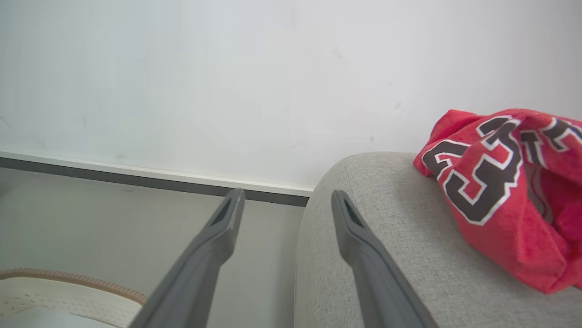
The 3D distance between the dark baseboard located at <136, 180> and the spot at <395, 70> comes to 769 millimetres.
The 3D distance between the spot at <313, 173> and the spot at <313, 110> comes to 183 millimetres.
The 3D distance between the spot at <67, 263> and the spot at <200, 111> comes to 454 millimetres.
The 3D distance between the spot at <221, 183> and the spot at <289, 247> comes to 273 millimetres.
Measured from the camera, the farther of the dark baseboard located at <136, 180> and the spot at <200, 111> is the dark baseboard located at <136, 180>.
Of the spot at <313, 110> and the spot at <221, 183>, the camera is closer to the spot at <313, 110>.
